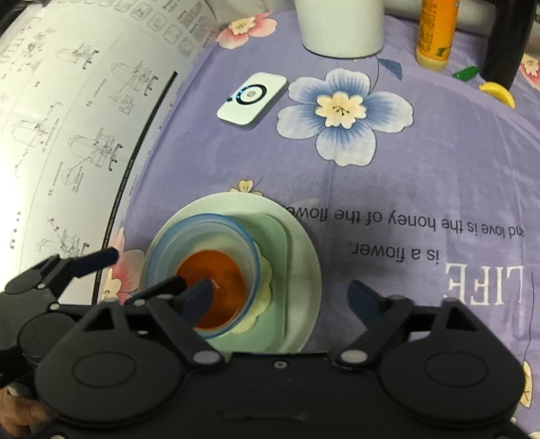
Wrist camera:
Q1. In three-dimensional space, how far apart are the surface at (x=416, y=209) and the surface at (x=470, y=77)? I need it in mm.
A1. It's about 276 mm.

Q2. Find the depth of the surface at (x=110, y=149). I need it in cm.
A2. Estimated at 29.3 cm.

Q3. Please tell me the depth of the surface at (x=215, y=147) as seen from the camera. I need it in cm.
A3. I'd say 30.3 cm.

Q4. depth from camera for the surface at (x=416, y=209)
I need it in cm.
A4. Approximately 22.0 cm.

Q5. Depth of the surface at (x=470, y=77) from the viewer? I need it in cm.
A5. Roughly 25.5 cm from the viewpoint.

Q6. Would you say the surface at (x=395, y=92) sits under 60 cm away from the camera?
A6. Yes

